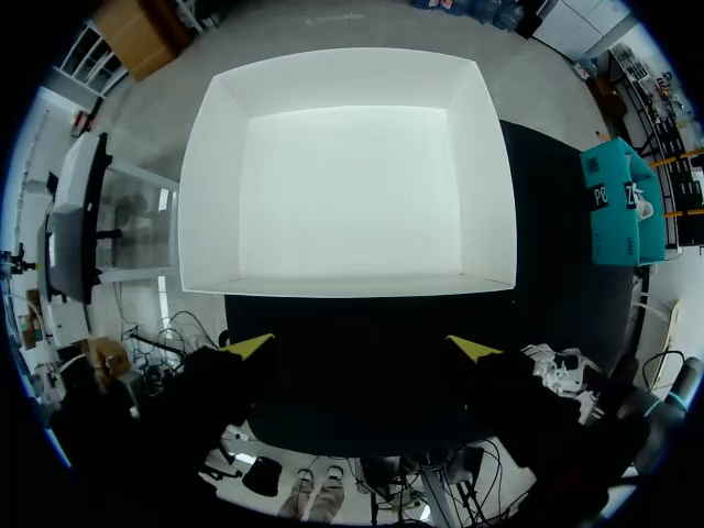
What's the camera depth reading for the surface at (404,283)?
0.286 m

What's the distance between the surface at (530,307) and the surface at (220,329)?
1.438 m

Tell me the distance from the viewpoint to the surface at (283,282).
0.317 m

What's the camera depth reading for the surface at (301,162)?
0.347 m

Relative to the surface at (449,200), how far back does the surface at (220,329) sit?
0.814 m

